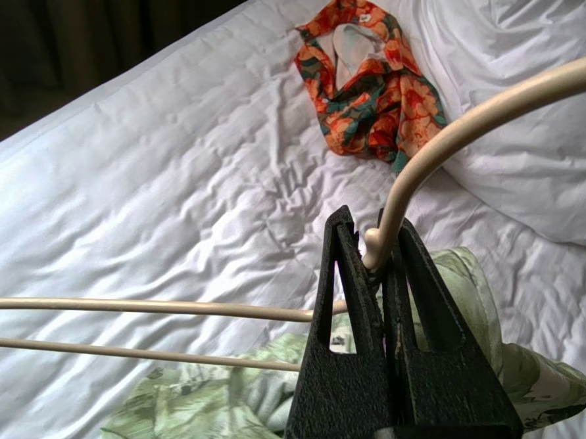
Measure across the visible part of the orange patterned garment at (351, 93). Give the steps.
Physical size ~ 22.0 cm
Edge pixels: (317, 113), (414, 58)
Size in the image = sqrt((414 - 317)**2 + (113 - 58)**2) = 112 px
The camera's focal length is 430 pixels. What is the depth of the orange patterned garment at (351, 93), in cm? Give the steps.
Depth = focal length * physical size / size in the image = 430 * 22.0 / 112 = 84.5 cm
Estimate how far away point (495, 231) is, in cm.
83.3
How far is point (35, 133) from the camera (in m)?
0.683
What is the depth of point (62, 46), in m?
1.295
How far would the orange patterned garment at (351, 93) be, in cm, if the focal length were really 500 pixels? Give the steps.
Depth = focal length * physical size / size in the image = 500 * 22.0 / 112 = 98.2 cm
